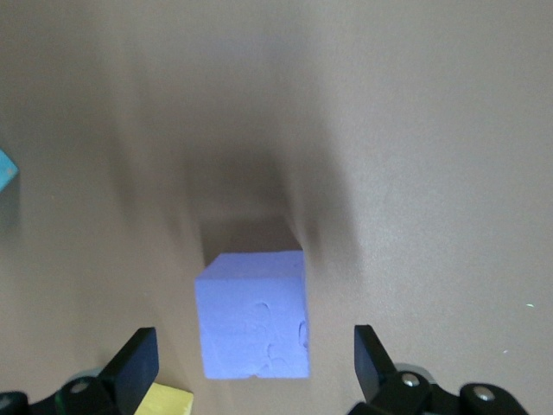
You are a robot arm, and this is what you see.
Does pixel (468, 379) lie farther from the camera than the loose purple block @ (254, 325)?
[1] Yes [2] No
[1] Yes
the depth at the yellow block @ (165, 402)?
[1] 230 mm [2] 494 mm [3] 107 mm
[1] 230 mm
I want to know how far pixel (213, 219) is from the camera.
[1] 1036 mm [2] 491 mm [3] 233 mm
[3] 233 mm
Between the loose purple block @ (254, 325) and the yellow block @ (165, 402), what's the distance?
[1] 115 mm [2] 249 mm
[1] 115 mm
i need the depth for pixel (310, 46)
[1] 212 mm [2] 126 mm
[1] 212 mm
